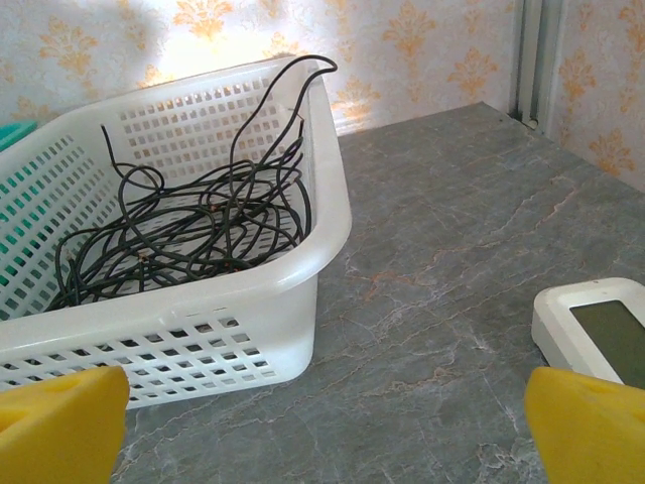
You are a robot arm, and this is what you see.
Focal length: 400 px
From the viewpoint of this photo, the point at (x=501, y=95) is 0.488 m away.
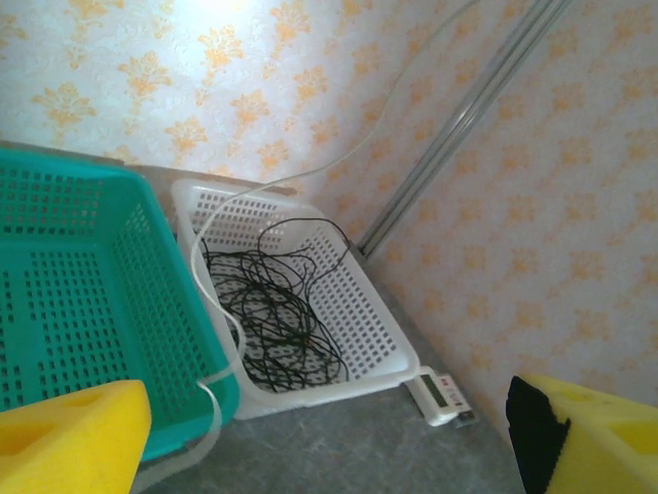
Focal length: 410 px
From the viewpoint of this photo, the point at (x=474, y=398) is 0.747 m away.
